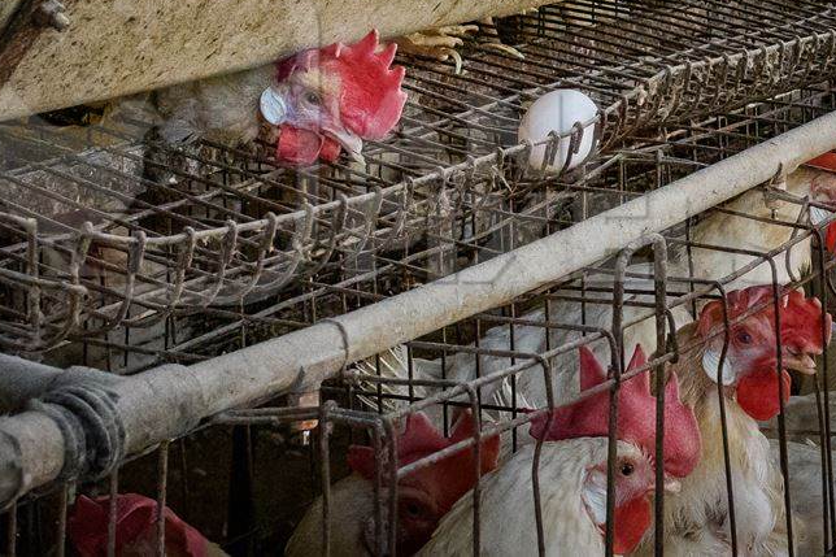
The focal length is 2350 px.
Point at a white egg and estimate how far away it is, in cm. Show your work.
Position in the image: (558, 122)
Endpoints: (535, 169), (579, 92)
Size in the image = sqrt((579 - 535)^2 + (169 - 92)^2) = 89 px
Actual size: about 4.7 cm
Distance = focal length * actual size / size in the image = 2350 * 4.7 / 89 = 124.1 cm
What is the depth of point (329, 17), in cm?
117.7
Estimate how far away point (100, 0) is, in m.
1.01
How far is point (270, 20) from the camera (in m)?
1.12
